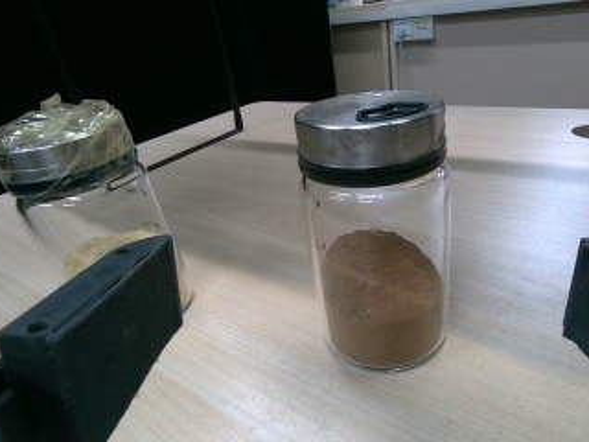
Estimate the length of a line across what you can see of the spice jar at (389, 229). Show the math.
Real size ≈ 5.3 cm
Endpoints: (309, 234), (447, 227)
Apparent size = sqrt((447 - 309)^2 + (234 - 227)^2) = 138 px
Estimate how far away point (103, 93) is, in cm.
110.4
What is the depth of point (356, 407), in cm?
16.1
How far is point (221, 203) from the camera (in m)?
0.354
